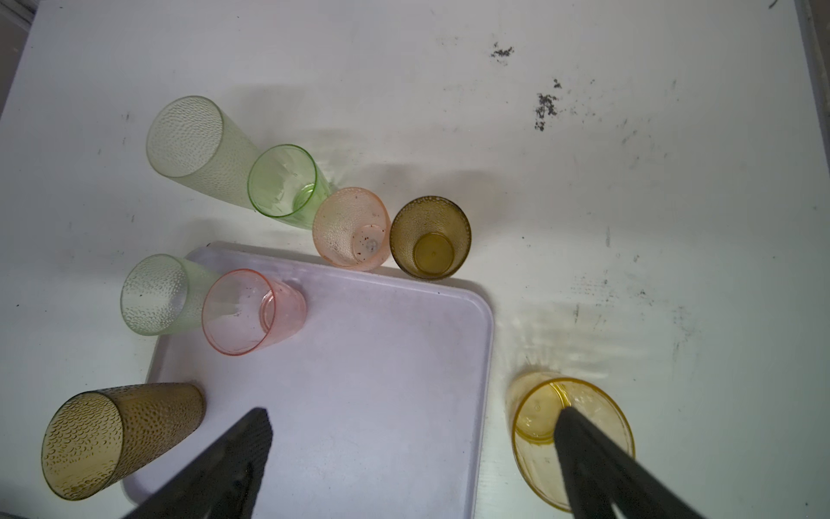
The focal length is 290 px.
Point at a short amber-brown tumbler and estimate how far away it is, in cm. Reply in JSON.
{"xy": [87, 456], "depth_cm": 26.5}
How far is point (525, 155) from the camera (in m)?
0.344
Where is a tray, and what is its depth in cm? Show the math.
Location: (370, 390)
Edges: (149, 371), (482, 413)
Size in the image = √((482 − 149)² + (413 − 371)²) = 336 px
Physical size ≈ 38.4 cm
Distance from the camera = focal length × physical size / size in the image = 290 × 38.4 / 336 = 33.1 cm
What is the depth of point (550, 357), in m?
0.301
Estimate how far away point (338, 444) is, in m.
0.309
